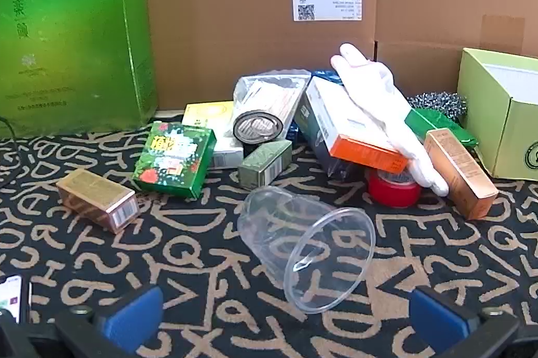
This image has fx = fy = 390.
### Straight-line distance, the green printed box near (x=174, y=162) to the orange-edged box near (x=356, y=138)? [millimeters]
approx. 155 mm

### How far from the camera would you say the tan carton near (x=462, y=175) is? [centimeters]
approx. 29.8 cm

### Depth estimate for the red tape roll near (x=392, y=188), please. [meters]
approx. 0.315 m

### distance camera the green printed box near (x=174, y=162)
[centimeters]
approx. 32.7 cm

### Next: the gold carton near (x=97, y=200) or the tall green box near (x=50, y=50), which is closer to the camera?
the gold carton

